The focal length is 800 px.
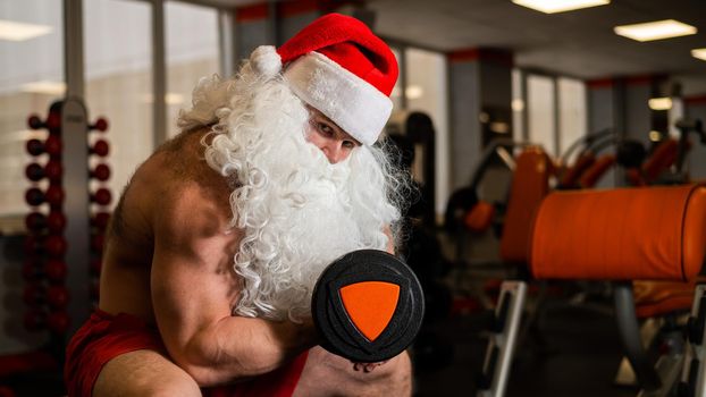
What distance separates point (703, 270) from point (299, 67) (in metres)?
1.80

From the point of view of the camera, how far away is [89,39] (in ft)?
17.6

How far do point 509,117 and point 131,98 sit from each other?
451cm

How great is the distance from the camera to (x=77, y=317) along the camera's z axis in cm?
383

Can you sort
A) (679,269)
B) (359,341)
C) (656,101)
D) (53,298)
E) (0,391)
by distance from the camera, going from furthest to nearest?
1. (656,101)
2. (53,298)
3. (0,391)
4. (679,269)
5. (359,341)

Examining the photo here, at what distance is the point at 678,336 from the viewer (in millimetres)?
2732

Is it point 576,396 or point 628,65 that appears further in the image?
point 628,65

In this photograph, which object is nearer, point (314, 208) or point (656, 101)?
point (314, 208)

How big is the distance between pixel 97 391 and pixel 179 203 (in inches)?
14.1

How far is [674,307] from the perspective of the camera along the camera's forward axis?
8.55 feet

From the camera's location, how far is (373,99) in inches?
58.9

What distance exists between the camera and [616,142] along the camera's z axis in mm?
4902

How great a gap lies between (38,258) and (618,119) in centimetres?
443

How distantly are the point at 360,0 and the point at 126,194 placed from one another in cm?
508

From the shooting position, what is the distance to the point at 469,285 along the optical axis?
5.91 metres

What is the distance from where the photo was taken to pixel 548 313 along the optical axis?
5.60 m

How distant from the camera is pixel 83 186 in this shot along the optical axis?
12.7 feet

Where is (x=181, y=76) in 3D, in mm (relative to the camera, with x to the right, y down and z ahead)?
(-1322, -938, 6148)

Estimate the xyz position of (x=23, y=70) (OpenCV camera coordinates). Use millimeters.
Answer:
(-2054, -796, 4984)

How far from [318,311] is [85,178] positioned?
2.93 metres

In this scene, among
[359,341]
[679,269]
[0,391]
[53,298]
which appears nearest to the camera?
[359,341]

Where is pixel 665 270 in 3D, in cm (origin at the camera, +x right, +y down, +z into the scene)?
(79, 18, 203)

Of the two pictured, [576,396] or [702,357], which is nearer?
[702,357]
